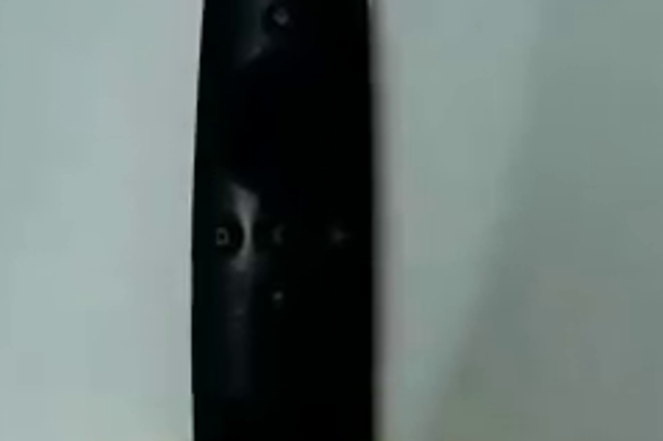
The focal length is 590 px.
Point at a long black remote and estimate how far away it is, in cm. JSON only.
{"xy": [284, 98], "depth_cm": 11.2}
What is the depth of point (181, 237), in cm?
13.5
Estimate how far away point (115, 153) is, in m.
0.139
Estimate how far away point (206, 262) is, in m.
0.112
